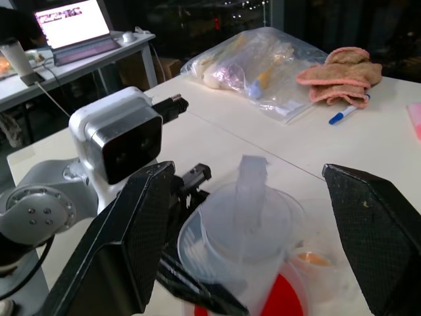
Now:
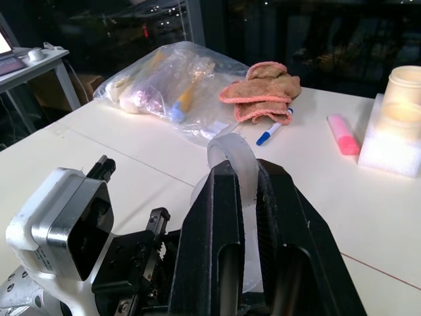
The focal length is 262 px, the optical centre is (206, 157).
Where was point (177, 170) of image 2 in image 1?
[251, 138]
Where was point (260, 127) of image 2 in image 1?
[334, 109]
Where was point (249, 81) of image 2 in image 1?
[328, 65]
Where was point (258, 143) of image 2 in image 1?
[330, 122]
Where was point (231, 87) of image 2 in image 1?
[309, 70]
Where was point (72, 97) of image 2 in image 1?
[152, 78]
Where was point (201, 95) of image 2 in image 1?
[279, 76]
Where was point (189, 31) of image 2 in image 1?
[269, 19]
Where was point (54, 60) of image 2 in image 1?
[142, 43]
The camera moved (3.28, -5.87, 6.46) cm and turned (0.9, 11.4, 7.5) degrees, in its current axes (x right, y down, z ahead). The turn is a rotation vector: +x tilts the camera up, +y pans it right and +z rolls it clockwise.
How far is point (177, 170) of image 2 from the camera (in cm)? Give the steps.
Same point in image 1: (251, 138)
Lens distortion: small
Without the rotation = (251, 138) rotated by (-0.9, -11.4, -7.5) degrees = (196, 140)
Parallax in y = 140 - 170 = -30 px
Pixels from centre = 140 - 157 = -17 px
Depth = (focal length × move down - pixels from centre × move ahead) / parallax = (262 × (-5.87) - (-17) × 6.46) / (-30) = (-1537.94 - (-109.82)) / (-30) = -1428.12 / (-30) = 47.6 cm
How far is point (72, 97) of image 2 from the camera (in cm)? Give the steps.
Same point in image 1: (152, 78)
Lens distortion: small
Without the rotation = (152, 78) rotated by (-0.9, -11.4, -7.5) degrees = (85, 89)
Parallax in x = 85 - 72 = 13 px
Pixels from centre = 85 - 206 = -121 px
Depth = (focal length × move right - pixels from centre × move ahead) / parallax = (262 × 3.28 - (-121) × 6.46) / 13 = (859.36 - (-781.66)) / 13 = 1641.02 / 13 = 126.2 cm
